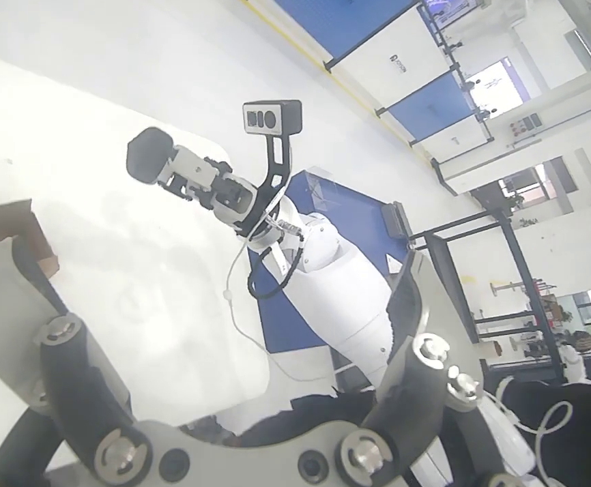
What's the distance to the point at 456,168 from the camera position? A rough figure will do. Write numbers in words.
Six hundred forty-eight centimetres
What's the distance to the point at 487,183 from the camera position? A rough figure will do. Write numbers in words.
Six hundred forty-four centimetres
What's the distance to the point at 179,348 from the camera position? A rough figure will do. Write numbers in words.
Fifty-four centimetres
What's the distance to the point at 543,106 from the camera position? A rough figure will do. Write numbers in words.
Five hundred forty-two centimetres
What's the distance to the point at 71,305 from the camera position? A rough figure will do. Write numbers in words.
Forty-two centimetres
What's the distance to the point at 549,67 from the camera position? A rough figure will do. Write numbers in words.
Five hundred thirty-six centimetres
